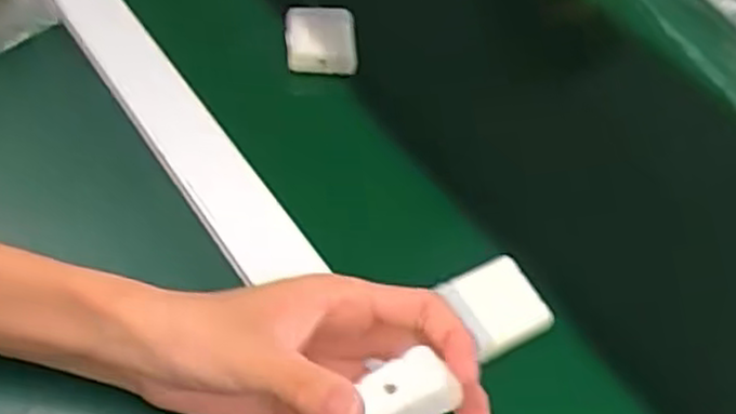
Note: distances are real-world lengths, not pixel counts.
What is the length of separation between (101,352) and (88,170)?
0.548 ft

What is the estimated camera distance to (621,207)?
0.766 metres

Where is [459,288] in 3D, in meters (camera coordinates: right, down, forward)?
(0.047, 0.042, 0.431)

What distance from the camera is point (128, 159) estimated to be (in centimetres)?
49.8

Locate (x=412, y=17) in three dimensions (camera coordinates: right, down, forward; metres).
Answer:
(0.063, -0.266, 1.169)

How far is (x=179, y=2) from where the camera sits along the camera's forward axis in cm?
64.5

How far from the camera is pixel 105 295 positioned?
0.364m

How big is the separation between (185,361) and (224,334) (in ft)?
0.069

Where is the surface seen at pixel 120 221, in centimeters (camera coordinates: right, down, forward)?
(-14.5, 0.8, 48.8)

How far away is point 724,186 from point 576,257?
0.507 ft

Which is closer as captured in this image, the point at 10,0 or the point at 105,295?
the point at 105,295

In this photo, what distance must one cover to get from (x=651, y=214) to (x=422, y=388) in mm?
499

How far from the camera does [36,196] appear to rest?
49.1 centimetres

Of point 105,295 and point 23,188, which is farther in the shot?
point 23,188

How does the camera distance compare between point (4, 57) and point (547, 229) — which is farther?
point (547, 229)

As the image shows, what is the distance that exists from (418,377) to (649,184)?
1.600 ft

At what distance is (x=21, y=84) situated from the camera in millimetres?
506

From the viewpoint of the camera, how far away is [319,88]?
558mm

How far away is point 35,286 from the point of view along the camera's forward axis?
362 mm

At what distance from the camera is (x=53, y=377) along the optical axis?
15.50 inches

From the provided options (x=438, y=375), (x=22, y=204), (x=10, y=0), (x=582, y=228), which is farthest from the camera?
(x=582, y=228)

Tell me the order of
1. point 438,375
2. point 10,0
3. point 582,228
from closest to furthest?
point 438,375, point 10,0, point 582,228

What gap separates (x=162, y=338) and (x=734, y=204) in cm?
52.5
